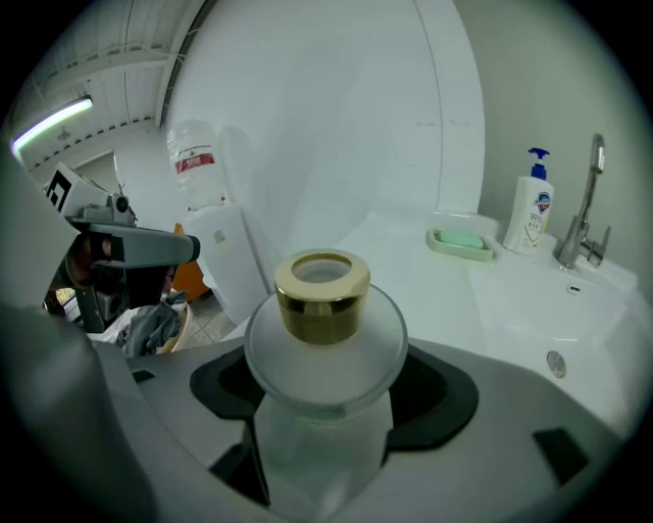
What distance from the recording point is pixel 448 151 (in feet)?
0.74

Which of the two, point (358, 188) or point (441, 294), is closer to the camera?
point (441, 294)

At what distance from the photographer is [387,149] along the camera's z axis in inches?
11.62

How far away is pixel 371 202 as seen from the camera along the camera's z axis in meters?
0.38

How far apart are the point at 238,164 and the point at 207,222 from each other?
12.23 inches

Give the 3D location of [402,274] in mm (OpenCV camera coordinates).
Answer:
(107, 19, 205)

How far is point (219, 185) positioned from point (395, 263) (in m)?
0.88

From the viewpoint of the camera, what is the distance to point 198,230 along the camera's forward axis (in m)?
0.58

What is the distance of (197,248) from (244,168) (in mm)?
691

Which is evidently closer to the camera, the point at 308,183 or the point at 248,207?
the point at 308,183

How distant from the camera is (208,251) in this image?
2.107 ft

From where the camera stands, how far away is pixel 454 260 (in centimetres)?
20.9

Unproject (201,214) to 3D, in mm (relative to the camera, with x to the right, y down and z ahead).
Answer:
(-588, -218, 584)

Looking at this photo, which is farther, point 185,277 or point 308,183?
point 185,277

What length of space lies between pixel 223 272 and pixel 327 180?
70.3 centimetres

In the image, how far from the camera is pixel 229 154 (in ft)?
2.02

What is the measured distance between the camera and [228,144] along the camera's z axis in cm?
58.6

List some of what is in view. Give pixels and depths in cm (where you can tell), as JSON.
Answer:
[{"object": "counter", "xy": [408, 275], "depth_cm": 20.1}, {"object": "pump soap bottle", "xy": [531, 215]}, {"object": "frosted glass bottle", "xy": [323, 336]}, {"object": "faucet", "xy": [583, 221]}, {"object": "green soap dish", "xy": [460, 241], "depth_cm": 21.7}]
